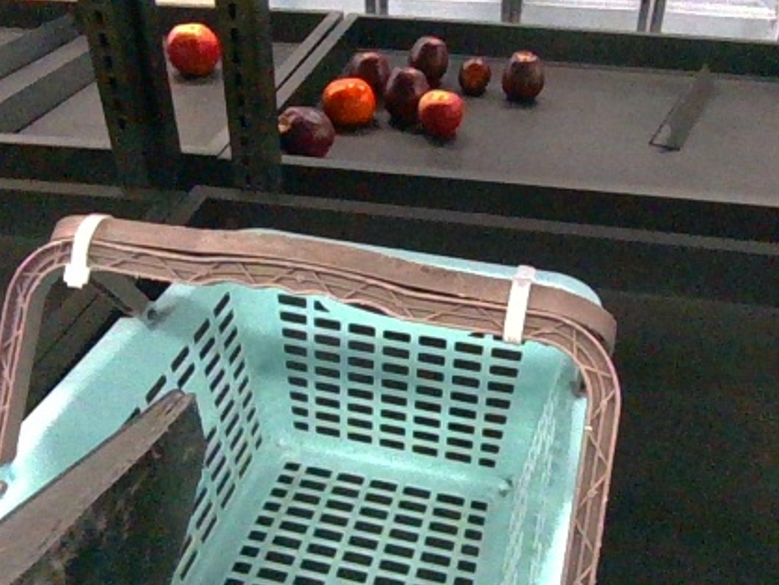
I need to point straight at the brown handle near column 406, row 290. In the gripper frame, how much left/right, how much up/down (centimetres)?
2.0 centimetres left, then 9.9 centimetres down

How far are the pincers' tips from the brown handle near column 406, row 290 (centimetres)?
approximately 21.3 centimetres

